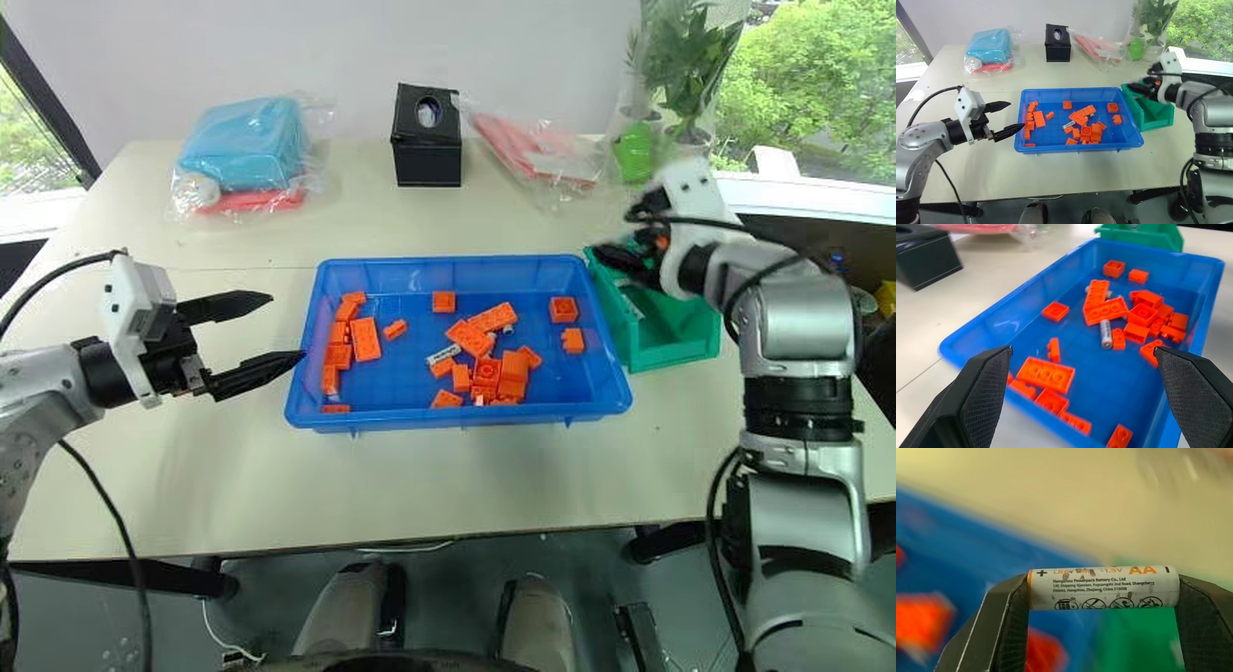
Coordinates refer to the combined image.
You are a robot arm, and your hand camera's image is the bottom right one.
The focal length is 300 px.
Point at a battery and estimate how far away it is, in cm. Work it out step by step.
Position in the image: (1103, 587)
Edges: (1030, 589), (1180, 585)
Size in pixels = sqrt((1180 - 1030)**2 + (589 - 585)**2) = 150 px
True size ~ 4.6 cm
Depth = focal length * true size / size in pixels = 300 * 4.6 / 150 = 9.2 cm
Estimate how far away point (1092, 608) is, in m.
0.095
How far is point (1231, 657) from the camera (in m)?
0.063
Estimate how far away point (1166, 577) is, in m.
0.092
